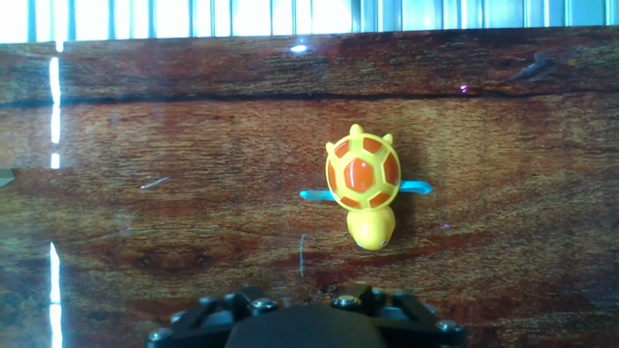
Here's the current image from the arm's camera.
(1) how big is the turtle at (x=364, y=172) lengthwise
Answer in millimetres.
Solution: 104 millimetres
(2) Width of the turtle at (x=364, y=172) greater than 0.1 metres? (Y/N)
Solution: N
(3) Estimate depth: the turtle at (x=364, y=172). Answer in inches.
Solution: 14 inches
